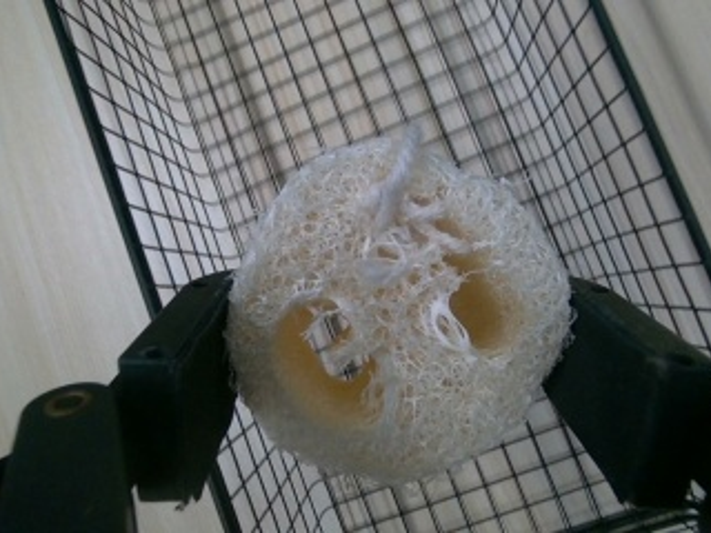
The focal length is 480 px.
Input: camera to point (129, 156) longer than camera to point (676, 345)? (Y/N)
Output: Y.
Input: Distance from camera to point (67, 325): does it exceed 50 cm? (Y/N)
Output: N.
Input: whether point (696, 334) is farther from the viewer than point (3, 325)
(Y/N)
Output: N.
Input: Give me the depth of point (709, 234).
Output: Approximately 19.6 cm.
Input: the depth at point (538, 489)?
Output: Approximately 20.1 cm.
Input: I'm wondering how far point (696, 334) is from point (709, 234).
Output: Approximately 4.1 cm.
